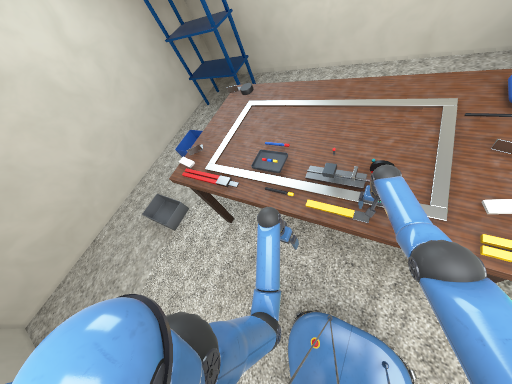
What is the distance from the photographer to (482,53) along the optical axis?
2036 mm

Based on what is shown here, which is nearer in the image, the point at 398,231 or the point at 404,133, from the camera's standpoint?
the point at 398,231

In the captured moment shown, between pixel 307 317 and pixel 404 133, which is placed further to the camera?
pixel 307 317

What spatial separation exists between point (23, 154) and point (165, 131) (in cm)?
149.9

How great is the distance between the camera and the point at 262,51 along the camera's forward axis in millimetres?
2999

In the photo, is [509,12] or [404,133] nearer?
[404,133]

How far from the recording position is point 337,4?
2.203 m

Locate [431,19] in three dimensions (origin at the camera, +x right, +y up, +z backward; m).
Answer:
(1.702, 1.673, -1.999)

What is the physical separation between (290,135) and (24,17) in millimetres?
2489

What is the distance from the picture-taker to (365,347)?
1009mm

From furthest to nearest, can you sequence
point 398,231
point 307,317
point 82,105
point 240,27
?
1. point 240,27
2. point 82,105
3. point 307,317
4. point 398,231

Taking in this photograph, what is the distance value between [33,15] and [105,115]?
89.3 centimetres

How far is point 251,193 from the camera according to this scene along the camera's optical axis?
1094 millimetres

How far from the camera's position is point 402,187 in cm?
53.0

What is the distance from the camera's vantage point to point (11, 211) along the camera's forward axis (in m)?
1.905

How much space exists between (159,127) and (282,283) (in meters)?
2.651

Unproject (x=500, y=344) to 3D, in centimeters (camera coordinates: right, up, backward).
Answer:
(27.9, -17.4, -23.5)

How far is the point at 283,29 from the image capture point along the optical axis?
2.634m

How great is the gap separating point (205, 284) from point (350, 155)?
1503mm

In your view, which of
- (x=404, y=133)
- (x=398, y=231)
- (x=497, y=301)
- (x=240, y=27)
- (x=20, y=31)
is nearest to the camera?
(x=497, y=301)

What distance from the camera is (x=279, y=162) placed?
3.713 feet

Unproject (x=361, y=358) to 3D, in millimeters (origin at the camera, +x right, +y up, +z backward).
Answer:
(508, -802, -993)

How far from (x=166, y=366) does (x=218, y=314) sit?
5.304 ft
